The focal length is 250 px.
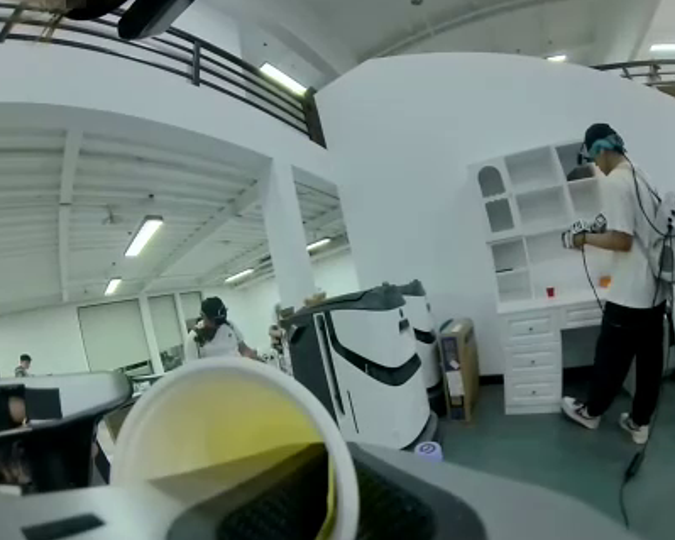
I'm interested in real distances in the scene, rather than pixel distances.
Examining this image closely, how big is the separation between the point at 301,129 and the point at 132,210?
7.031 feet

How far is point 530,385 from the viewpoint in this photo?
4.300 feet

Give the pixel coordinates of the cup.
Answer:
(225,444)

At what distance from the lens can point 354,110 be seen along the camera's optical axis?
267.0cm

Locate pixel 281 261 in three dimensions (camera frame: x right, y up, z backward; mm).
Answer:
(-443, 73, -2015)

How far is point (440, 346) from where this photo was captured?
1.569 meters

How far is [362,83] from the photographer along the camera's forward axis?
2.591m

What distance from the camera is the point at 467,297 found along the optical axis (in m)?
2.025

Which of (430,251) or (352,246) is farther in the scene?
(352,246)

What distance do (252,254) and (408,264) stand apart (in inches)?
145.12

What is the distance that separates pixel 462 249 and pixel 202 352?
2.220m

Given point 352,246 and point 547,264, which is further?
point 352,246

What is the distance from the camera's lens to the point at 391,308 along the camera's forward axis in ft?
4.077

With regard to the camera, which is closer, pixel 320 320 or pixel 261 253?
pixel 320 320

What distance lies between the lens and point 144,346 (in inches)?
181.40

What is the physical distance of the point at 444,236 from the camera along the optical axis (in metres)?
2.149

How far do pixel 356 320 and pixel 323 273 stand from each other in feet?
13.739

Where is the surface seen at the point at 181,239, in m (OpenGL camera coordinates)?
(-2.430, 0.545, -3.672)
